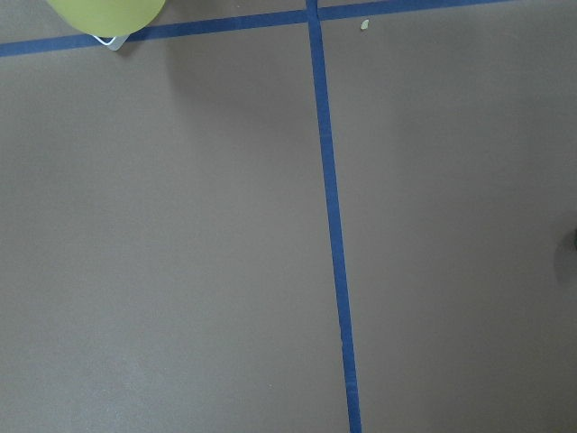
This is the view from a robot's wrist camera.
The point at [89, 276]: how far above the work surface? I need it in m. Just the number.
0.000

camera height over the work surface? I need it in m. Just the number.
0.340

